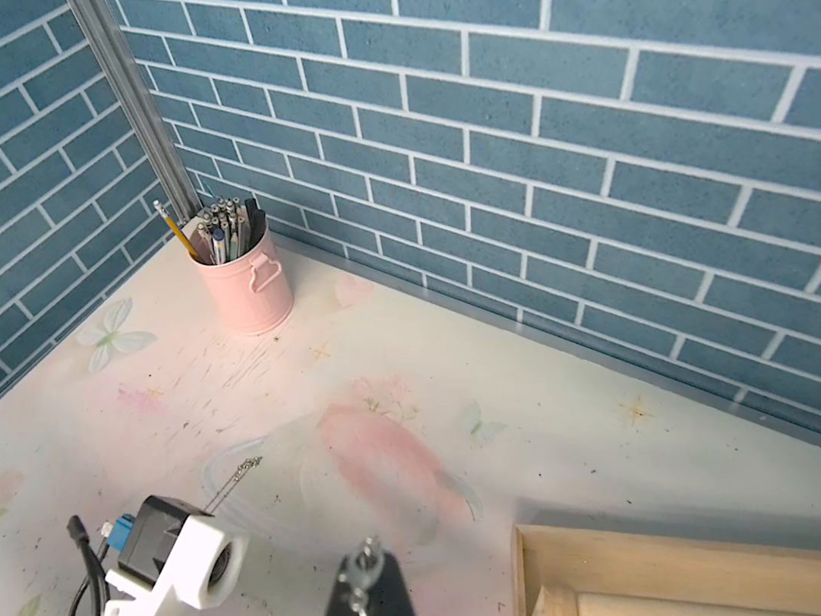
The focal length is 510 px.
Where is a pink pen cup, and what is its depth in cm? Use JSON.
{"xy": [251, 291], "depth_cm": 58.2}
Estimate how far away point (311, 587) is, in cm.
44.2
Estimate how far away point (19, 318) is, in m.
0.690
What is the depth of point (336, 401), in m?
0.557
